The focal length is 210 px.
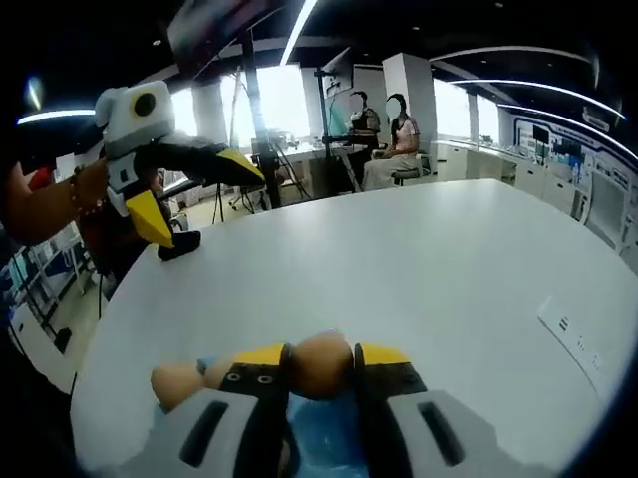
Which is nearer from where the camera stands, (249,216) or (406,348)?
(406,348)

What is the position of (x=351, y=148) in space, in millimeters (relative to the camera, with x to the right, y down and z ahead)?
(274, -895, 1789)

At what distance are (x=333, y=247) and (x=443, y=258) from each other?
0.151 metres

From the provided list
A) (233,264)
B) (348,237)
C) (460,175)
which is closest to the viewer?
(233,264)

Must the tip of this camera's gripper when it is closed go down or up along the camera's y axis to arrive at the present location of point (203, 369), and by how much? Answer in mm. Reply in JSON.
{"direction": "down", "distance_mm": 30}

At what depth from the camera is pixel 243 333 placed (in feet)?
0.580

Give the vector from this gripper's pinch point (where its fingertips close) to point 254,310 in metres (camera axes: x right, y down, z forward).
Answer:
(-0.081, 0.012, 0.074)

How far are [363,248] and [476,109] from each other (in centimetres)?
696.6

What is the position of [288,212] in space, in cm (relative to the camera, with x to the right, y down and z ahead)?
(-7.0, -6.9, 43.3)

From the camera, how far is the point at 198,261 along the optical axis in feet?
0.985

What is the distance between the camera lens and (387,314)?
180 mm

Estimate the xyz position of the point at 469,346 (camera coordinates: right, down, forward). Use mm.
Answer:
(125, 86, 130)

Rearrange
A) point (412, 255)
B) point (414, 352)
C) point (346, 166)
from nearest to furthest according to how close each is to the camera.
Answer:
point (414, 352) → point (412, 255) → point (346, 166)

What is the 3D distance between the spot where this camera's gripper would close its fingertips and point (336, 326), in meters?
0.052

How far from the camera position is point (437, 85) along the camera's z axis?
347.6 cm

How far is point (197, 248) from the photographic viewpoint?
13.35 inches

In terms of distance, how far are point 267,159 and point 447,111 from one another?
18.602 ft

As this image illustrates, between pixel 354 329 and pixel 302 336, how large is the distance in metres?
0.046

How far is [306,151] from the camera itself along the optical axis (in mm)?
1792

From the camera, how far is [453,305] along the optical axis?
0.567 ft

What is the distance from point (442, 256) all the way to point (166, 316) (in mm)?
357

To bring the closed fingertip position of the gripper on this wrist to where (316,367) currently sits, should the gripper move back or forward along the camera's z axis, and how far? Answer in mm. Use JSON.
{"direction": "back", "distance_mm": 28}

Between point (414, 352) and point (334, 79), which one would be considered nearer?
point (414, 352)

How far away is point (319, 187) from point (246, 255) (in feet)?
6.725

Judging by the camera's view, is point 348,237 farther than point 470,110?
No

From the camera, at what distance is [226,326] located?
18.4cm

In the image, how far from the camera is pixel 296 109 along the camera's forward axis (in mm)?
3556
